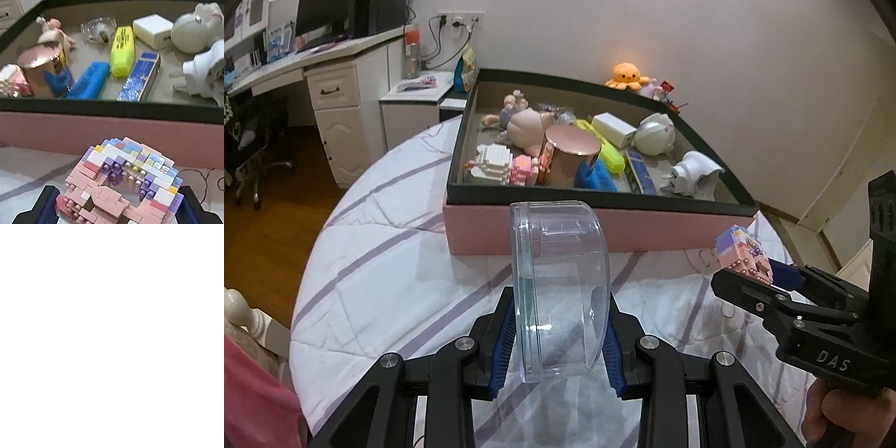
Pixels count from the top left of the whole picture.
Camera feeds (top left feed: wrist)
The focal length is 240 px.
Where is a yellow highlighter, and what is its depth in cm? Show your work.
Location: (123, 52)
Opposite edges: (110, 52), (135, 52)
Apparent size = 135 - 110 = 25 px
True size ≈ 2.7 cm
Depth = focal length * true size / apparent size = 240 * 2.7 / 25 = 25.9 cm
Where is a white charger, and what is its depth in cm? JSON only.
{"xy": [154, 28], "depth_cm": 25.9}
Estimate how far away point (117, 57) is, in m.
0.242
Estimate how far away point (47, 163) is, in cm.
19.1
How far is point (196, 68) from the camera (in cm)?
18.3
